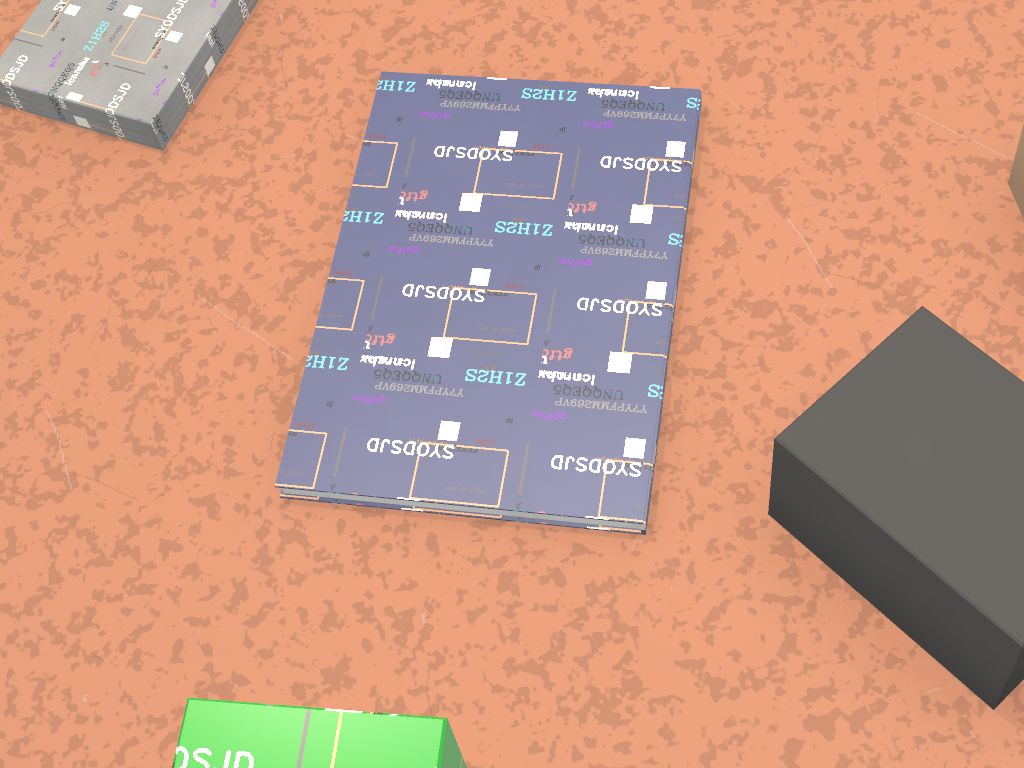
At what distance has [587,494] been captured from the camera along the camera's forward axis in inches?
26.37

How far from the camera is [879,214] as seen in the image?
0.740 metres

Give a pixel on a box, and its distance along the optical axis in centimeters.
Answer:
[920, 496], 59.4 centimeters

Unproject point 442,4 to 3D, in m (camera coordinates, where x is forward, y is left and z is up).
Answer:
(0.833, 0.036, 0.194)

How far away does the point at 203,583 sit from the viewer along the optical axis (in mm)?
679

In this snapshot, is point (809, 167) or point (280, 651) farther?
point (809, 167)

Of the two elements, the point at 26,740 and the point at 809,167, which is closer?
the point at 26,740

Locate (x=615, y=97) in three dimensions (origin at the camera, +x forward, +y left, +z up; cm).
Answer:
(77.6, -4.9, 13.6)

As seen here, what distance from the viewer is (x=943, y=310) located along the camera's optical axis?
711 mm

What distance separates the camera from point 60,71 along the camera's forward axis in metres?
0.805

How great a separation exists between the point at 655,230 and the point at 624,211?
18mm

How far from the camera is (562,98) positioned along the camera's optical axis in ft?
2.554

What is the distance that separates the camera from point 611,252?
0.730 m

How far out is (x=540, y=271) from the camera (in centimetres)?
72.9

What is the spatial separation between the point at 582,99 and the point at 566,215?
0.069m

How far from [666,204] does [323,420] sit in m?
0.184

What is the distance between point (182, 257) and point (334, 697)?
235mm

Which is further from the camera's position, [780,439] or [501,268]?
[501,268]
